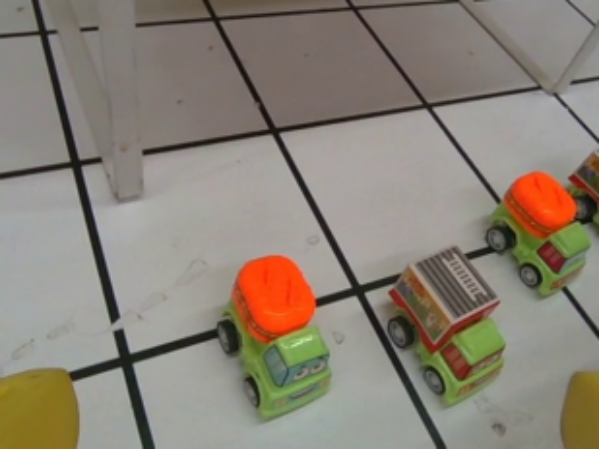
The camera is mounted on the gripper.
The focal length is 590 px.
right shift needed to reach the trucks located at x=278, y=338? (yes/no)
No.

